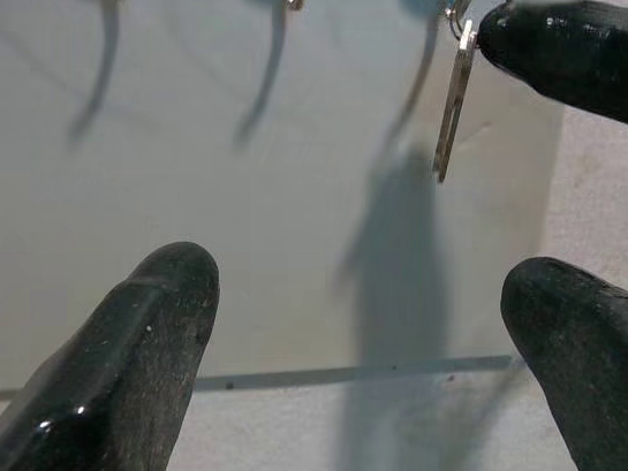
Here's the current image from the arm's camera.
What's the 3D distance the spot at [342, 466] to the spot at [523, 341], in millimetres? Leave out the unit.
200

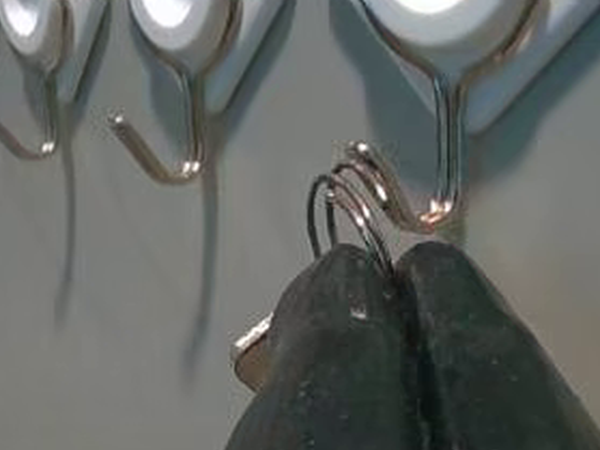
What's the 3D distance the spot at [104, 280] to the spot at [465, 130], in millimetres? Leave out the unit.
116

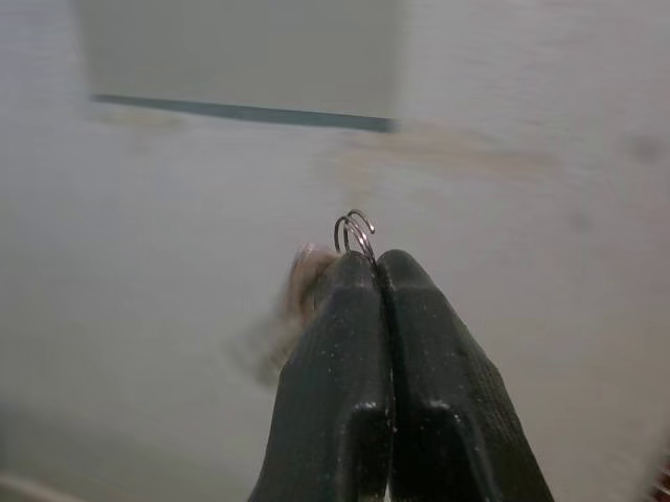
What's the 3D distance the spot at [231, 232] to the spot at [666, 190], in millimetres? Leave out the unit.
374

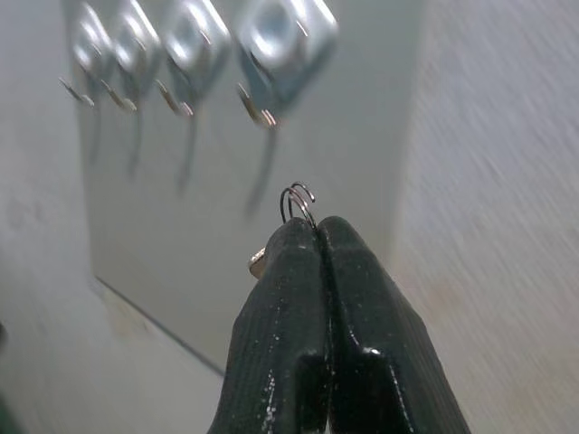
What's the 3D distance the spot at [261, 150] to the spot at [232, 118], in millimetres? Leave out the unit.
25

